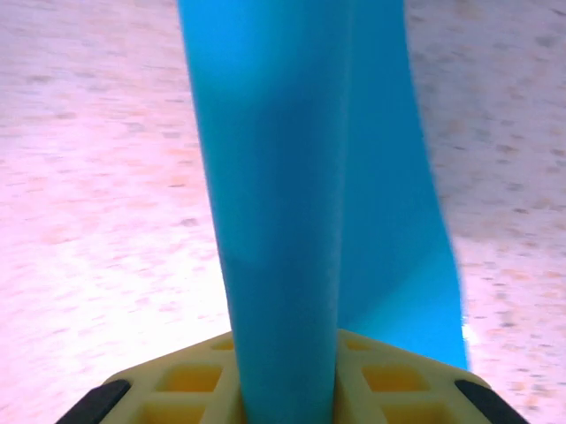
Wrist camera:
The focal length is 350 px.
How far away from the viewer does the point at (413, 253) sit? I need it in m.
0.108 m
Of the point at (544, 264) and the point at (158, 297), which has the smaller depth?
the point at (544, 264)
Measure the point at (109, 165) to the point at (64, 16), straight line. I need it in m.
0.061 m
